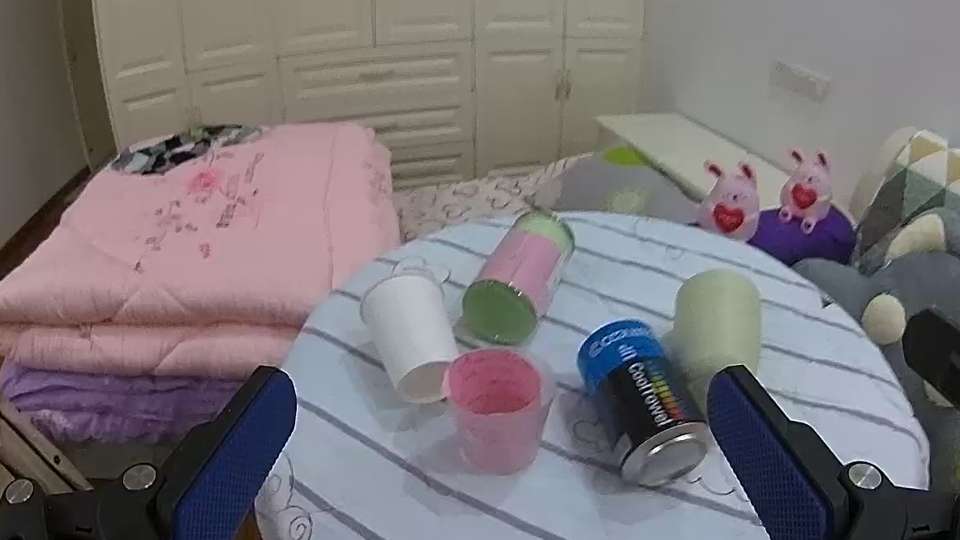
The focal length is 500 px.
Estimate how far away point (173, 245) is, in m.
0.835
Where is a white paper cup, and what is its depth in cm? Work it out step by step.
Pixel: (408, 320)
Edges: (390, 276), (443, 395)
Size in pixels = sqrt((443 - 390)^2 + (395 - 276)^2) = 130 px
Real size: about 10.0 cm
Depth = focal length * real size / size in pixels = 500 * 10.0 / 130 = 38.5 cm
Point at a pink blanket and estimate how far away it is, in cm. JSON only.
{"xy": [200, 268], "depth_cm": 77.8}
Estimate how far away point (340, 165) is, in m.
1.256
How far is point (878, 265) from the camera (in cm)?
76.8
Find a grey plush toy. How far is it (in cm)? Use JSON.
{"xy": [916, 268], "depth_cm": 66.9}
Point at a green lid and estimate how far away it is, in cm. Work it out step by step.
Pixel: (498, 313)
Edges: (462, 300), (536, 324)
Size in pixels = sqrt((536 - 462)^2 + (324 - 300)^2) = 78 px
Real size: about 6.5 cm
Depth = focal length * real size / size in pixels = 500 * 6.5 / 78 = 41.7 cm
